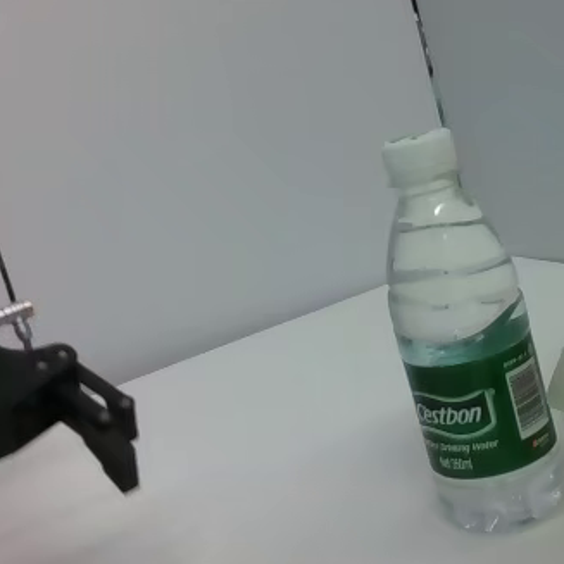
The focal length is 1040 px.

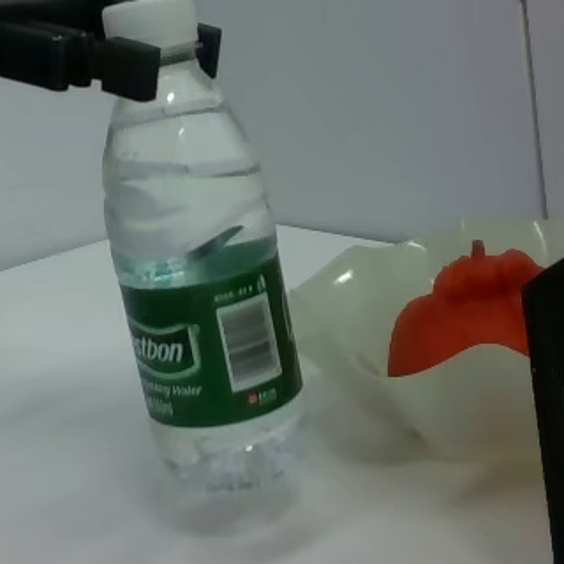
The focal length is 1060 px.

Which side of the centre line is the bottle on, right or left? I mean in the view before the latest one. right
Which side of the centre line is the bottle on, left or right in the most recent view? left
